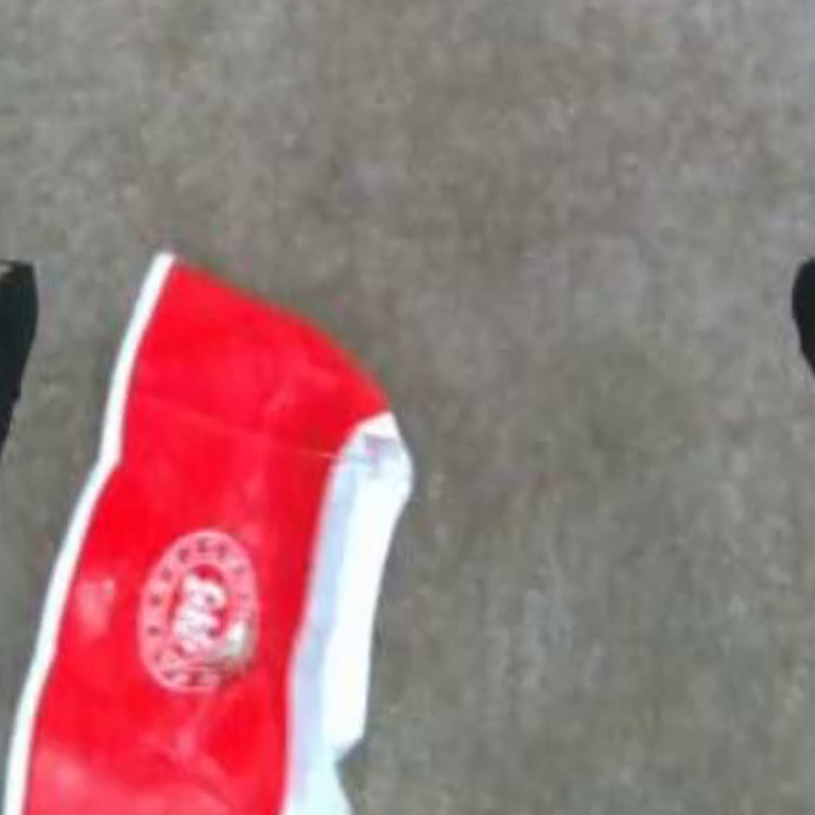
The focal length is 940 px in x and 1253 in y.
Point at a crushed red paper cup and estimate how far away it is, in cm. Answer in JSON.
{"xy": [192, 702], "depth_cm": 27.3}
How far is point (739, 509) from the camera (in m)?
0.34
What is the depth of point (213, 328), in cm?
30.5
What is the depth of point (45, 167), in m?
0.35
